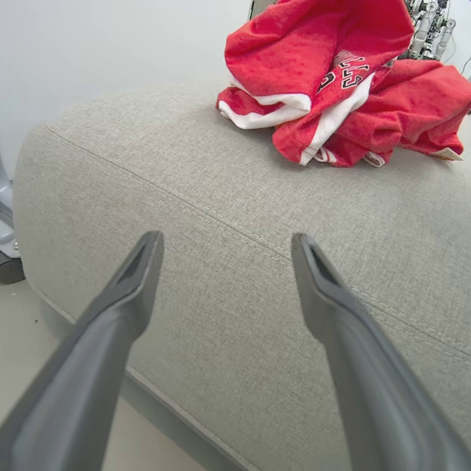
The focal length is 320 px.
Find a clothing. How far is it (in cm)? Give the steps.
Pixel: (312, 53)
Opposite edges: (232, 83), (467, 83)
Span in pixels = 467 - 232 = 235 px
True span ~ 22.4 cm
Distance = focal length * true span / span in pixels = 320 * 22.4 / 235 = 30.5 cm
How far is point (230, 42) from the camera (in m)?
0.305
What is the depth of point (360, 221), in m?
0.245
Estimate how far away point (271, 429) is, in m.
0.251
